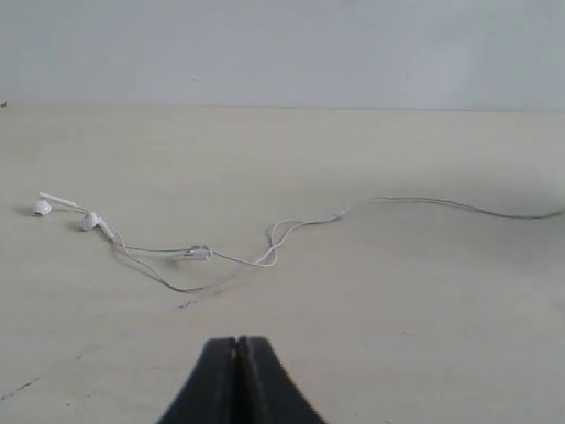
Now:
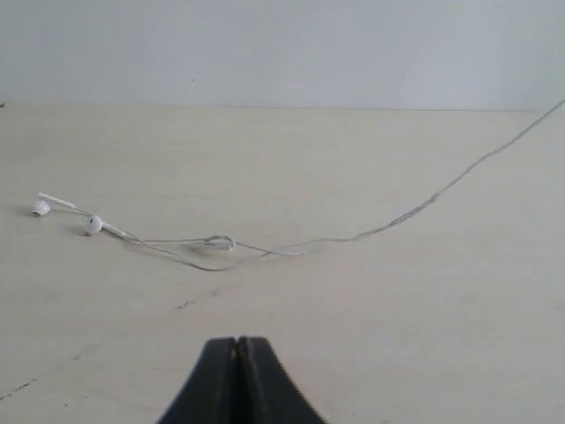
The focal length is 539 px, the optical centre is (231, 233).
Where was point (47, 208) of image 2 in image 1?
[49, 207]
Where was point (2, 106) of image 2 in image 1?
[4, 105]
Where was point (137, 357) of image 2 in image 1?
[138, 357]
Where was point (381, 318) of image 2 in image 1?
[379, 318]
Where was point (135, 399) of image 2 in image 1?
[135, 399]
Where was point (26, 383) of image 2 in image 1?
[28, 383]
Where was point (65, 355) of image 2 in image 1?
[66, 355]
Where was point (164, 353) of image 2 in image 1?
[164, 353]
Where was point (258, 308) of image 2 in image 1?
[257, 308]
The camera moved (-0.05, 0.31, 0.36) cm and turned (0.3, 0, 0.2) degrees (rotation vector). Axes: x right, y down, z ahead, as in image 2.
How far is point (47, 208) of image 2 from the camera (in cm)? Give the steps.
In image 1: (49, 207)
Lens distortion: small
Without the rotation = (49, 207) rotated by (-0.3, 0, -0.2) degrees = (49, 210)
Parallax in x = 49 - 47 = 2 px, too small to triangulate
Depth ≈ 46.9 cm
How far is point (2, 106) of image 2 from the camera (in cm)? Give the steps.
In image 1: (4, 105)
Lens distortion: small
Without the rotation = (4, 105) rotated by (-0.3, 0, -0.2) degrees = (4, 109)
Parallax in y = 109 - 106 = 3 px, too small to triangulate
Depth ≈ 64.8 cm
